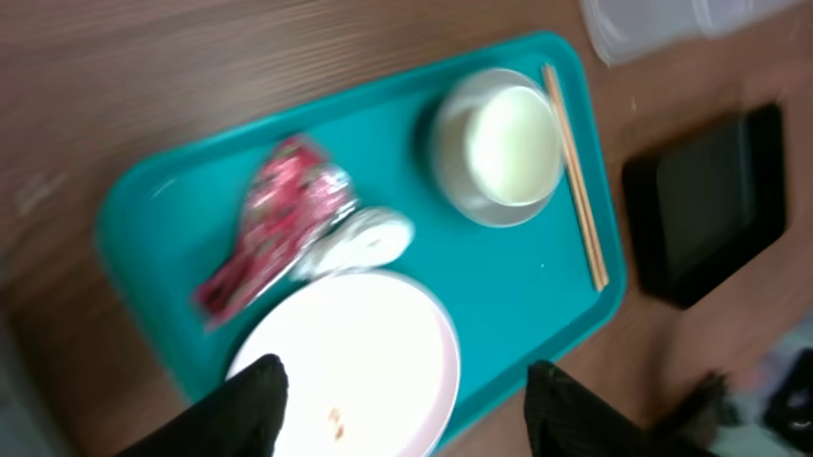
Q1. Would the red wrapper get closer to the centre if the camera's view shifted right?
[A] no
[B] yes
A1. A

Q2. If the photo were flipped upside down, which of the cup or the red wrapper would end up nearer the bottom edge?
[A] the cup
[B] the red wrapper
A2. A

Q3. If a detector's box for the red wrapper landed squarely on the cup, is the box displaced to the right or left of where it belongs?
[A] left
[B] right
A3. B

